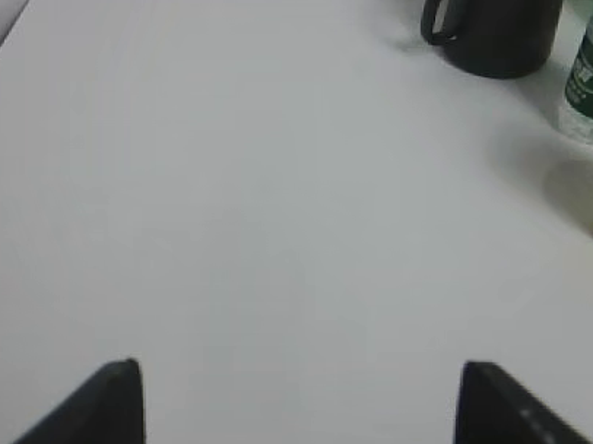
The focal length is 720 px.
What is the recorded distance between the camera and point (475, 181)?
1.647 feet

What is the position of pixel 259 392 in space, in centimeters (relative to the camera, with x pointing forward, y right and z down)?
(38.2, -2.0, 9.0)

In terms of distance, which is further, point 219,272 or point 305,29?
point 305,29

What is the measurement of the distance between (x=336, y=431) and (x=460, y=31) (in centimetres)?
35.3

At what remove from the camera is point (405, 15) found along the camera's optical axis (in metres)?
0.65

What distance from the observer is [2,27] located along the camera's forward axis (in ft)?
2.07

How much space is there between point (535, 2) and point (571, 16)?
133 mm

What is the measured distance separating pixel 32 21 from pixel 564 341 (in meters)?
0.50

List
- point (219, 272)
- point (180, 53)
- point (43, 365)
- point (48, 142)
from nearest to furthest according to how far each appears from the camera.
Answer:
point (43, 365), point (219, 272), point (48, 142), point (180, 53)

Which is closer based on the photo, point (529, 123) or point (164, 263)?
point (164, 263)

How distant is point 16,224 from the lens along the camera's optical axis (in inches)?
18.10

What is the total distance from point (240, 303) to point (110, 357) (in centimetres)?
7.9

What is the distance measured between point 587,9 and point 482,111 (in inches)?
7.80

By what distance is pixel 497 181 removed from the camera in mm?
503

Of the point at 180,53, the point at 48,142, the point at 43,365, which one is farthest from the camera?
the point at 180,53

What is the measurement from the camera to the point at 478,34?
1.872 feet

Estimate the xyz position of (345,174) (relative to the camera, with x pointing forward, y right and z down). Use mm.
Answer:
(503, 34, -33)

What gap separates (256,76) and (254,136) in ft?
0.25

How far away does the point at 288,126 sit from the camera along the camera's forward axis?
1.765 feet

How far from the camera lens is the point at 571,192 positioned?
499 mm

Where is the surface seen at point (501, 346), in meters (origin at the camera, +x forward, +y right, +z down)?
(0.406, 0.115, 0.070)

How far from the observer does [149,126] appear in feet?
1.75
